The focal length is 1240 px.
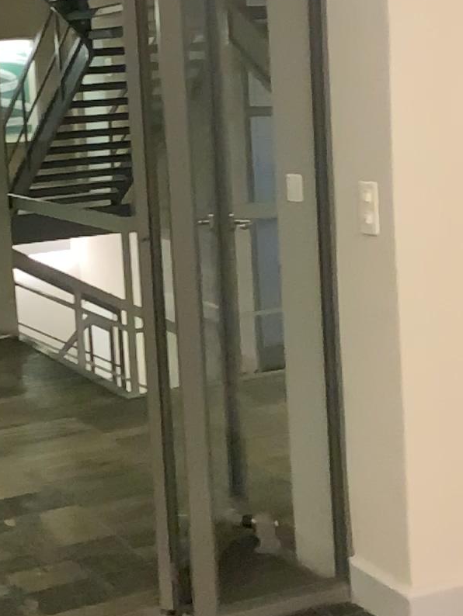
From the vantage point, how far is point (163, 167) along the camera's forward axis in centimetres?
335

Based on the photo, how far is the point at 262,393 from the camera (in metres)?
4.23

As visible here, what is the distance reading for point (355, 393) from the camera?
3.52m

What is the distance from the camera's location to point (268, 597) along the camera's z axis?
3693mm

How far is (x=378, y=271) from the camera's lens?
3326 millimetres

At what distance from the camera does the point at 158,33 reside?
3.22 meters

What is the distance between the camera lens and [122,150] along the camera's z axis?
3413mm

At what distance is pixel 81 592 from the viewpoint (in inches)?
149

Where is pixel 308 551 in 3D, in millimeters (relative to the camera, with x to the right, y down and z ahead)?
(228, 726, 3801)

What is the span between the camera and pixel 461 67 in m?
3.29
